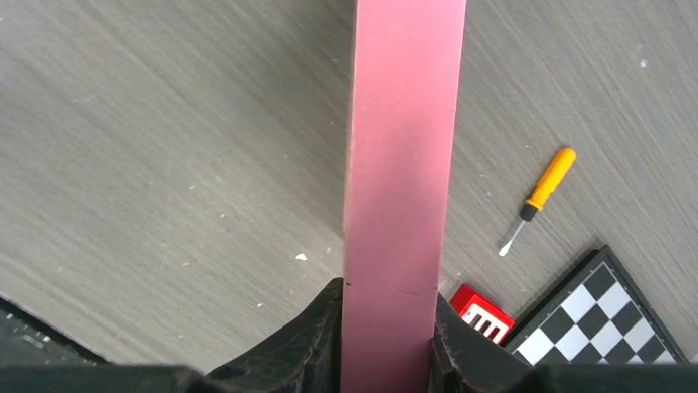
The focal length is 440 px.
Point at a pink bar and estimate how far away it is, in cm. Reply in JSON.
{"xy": [410, 20], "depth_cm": 9.0}
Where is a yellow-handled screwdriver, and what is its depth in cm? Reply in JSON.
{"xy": [564, 160], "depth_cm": 46.3}
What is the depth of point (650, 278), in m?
0.559
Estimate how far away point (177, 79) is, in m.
0.356
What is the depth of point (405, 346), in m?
0.105
